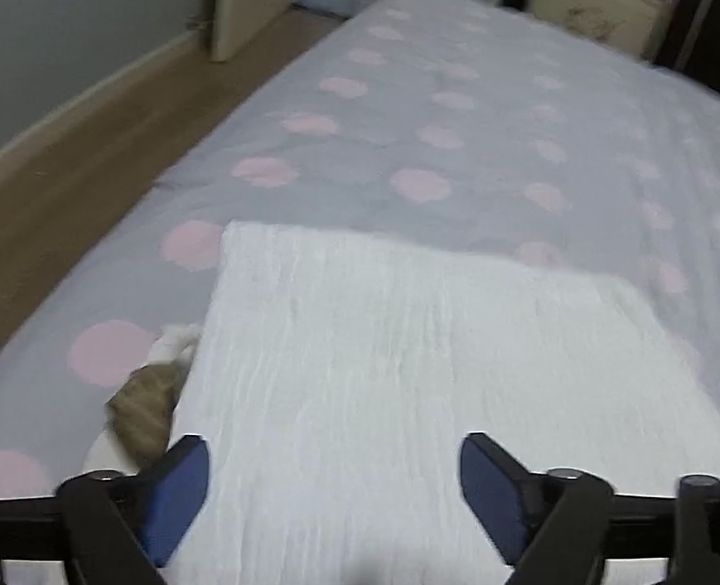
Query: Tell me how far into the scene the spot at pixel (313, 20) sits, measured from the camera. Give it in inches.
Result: 93.5 inches.
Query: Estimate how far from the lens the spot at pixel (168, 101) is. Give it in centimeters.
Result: 171.8 centimeters.
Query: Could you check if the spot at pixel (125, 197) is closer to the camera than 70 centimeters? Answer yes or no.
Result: No.
